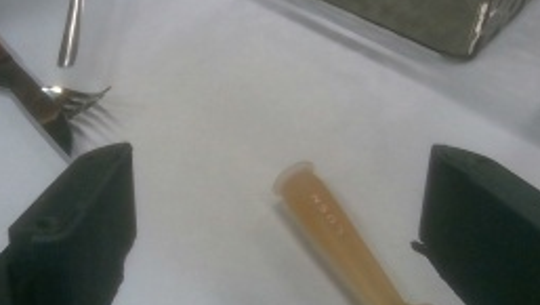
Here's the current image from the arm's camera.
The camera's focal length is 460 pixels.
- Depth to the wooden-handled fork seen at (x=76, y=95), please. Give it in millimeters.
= 261
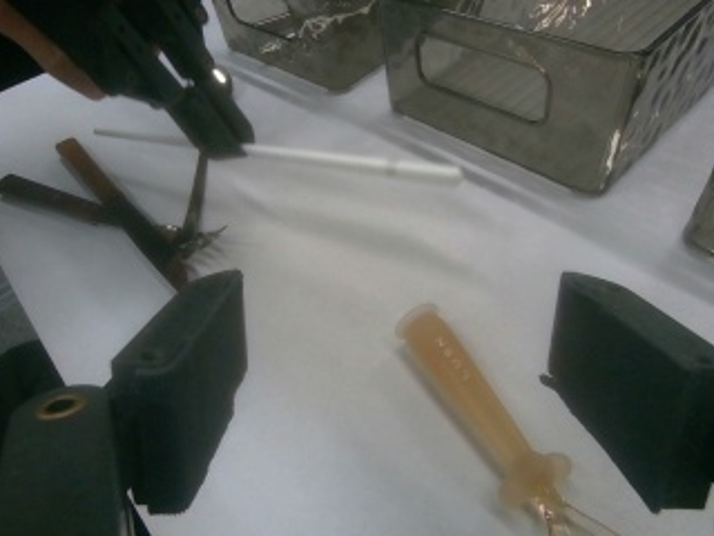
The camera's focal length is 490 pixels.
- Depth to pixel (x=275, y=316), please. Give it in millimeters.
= 230
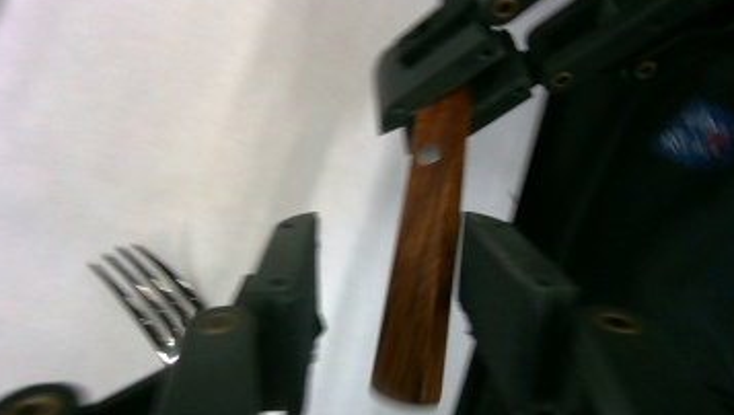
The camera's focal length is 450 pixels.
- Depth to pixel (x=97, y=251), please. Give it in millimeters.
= 166
